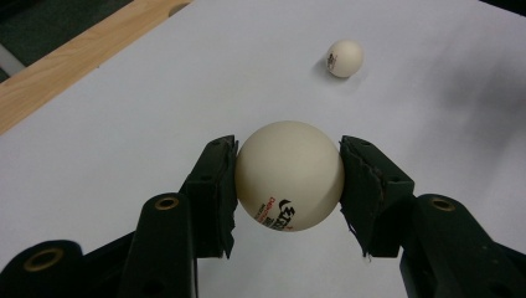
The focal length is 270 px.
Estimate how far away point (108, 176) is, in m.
0.250
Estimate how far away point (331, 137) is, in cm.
27.2
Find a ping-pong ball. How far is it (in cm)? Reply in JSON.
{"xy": [344, 57], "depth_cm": 28.1}
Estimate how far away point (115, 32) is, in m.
0.375
